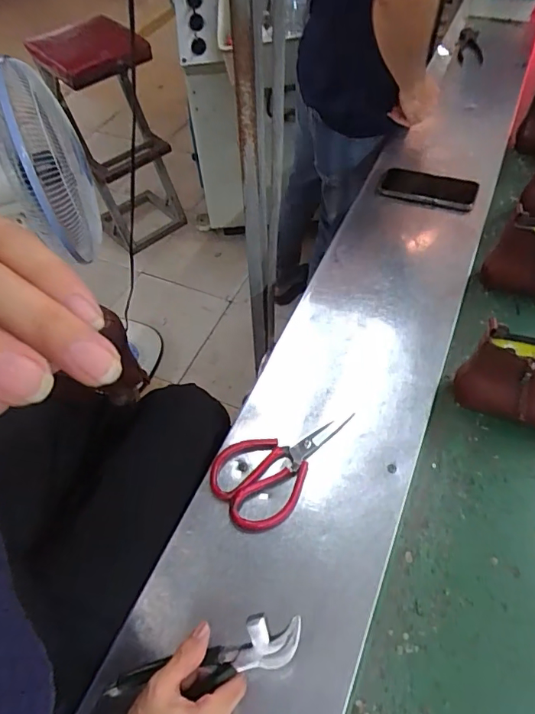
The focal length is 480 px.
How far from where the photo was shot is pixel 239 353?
5.371 ft

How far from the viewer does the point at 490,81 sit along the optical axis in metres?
1.112

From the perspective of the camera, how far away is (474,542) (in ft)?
1.836

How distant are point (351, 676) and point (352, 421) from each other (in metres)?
0.278

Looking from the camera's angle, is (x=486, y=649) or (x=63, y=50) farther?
(x=63, y=50)

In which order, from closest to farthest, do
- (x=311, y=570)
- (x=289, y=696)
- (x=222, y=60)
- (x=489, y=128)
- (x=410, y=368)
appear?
(x=289, y=696)
(x=311, y=570)
(x=410, y=368)
(x=489, y=128)
(x=222, y=60)

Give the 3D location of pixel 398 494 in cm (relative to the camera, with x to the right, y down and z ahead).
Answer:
(15.4, 16.2, 56.5)

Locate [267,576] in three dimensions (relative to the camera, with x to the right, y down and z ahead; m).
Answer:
(0.000, 0.236, 0.517)

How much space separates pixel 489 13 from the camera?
49.77 inches

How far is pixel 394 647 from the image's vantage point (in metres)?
0.495

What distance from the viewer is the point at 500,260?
2.429 ft

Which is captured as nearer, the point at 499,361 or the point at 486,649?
the point at 486,649

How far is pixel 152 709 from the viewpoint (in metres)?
0.400

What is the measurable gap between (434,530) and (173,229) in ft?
5.530

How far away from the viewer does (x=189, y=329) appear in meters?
1.690

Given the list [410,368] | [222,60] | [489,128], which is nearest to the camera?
[410,368]

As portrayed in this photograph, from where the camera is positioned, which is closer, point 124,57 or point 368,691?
point 368,691

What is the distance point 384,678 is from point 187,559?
0.759 feet

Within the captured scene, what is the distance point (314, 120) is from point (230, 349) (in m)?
0.823

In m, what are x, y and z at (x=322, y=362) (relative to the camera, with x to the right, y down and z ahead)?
(0.078, 0.008, 0.679)

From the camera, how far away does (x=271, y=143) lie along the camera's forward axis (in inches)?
26.50

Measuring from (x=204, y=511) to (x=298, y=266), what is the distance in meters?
1.334

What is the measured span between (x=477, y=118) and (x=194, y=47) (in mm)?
763
